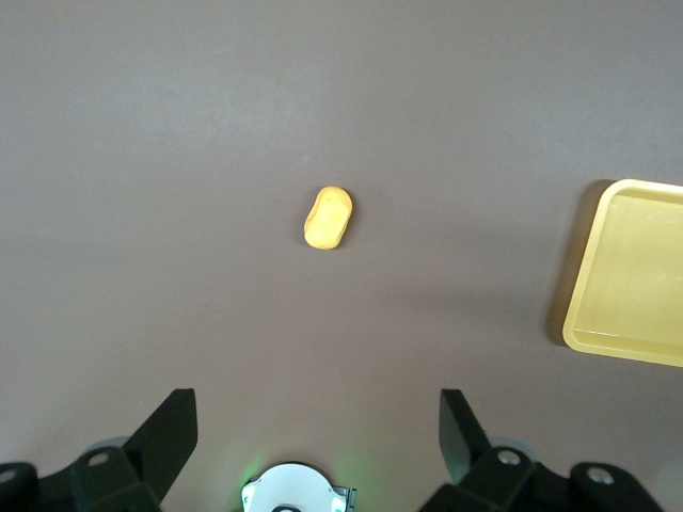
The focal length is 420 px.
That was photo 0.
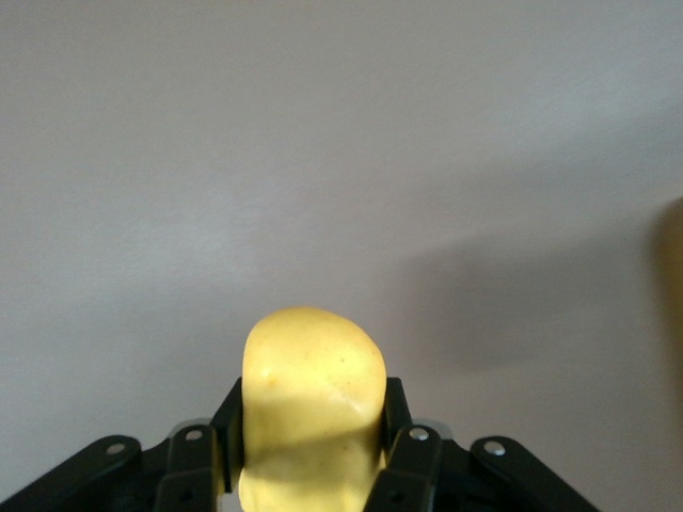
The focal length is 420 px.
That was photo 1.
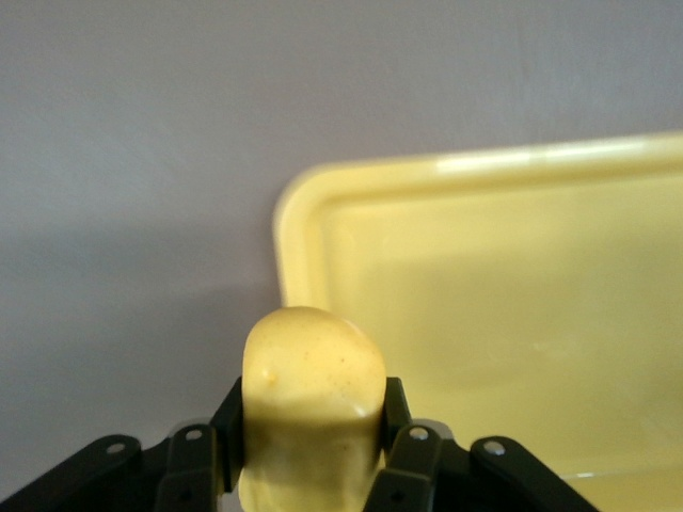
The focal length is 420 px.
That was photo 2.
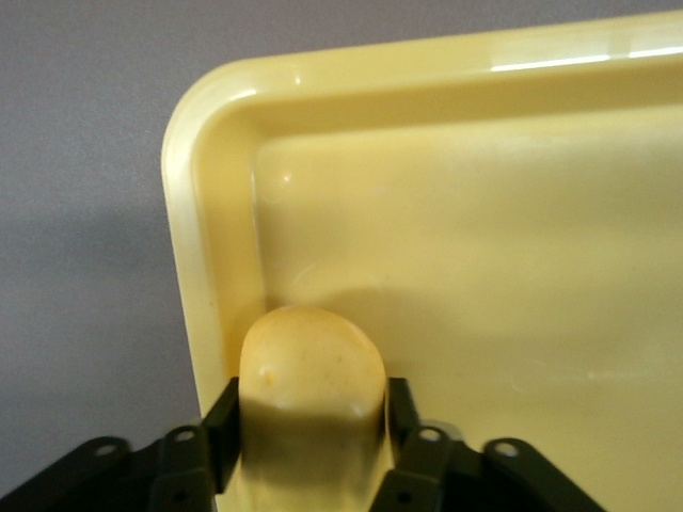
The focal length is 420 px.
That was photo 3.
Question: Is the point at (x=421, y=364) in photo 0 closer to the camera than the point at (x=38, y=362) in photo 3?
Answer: No

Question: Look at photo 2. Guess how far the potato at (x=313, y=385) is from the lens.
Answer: 13.3 cm

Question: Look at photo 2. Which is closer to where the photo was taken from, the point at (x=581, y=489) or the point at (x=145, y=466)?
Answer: The point at (x=145, y=466)

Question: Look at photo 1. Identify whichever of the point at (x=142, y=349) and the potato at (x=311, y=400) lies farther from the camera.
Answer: The point at (x=142, y=349)

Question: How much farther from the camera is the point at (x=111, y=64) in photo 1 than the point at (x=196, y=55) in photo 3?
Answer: 14.2 cm

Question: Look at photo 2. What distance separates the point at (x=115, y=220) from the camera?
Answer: 27.1 cm

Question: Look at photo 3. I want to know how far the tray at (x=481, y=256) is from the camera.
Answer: 17.9 cm

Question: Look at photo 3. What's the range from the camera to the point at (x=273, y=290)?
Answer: 19.6 cm

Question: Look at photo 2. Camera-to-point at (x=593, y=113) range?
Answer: 25.6 cm

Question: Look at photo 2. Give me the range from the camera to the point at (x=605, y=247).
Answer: 27.4 cm

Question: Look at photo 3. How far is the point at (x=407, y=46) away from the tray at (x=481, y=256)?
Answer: 9.0 cm

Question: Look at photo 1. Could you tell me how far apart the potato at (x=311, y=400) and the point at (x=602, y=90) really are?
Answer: 27.6 cm

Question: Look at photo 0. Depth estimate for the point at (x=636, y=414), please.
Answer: 67.0 cm

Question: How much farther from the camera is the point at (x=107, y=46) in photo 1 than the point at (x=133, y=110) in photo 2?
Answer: 6.1 cm

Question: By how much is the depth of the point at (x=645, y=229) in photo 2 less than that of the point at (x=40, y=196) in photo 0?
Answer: 39.3 cm

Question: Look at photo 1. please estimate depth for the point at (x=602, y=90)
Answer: 27.0 cm

